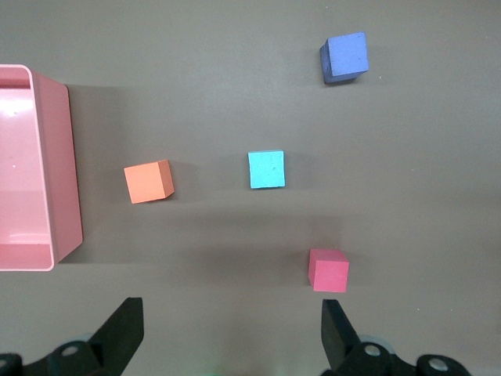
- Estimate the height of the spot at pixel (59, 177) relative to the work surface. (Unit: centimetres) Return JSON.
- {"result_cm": 6.3}
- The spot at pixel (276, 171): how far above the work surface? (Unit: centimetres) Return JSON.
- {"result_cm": 5.8}
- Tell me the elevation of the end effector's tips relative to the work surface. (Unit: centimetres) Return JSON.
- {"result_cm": 41.2}
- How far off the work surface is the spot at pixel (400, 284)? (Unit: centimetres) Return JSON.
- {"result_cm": 0.0}
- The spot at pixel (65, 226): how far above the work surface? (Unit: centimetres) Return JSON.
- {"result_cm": 5.9}
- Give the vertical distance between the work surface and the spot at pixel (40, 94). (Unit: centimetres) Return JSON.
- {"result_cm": 9.3}
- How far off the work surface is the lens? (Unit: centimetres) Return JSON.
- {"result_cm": 56.3}
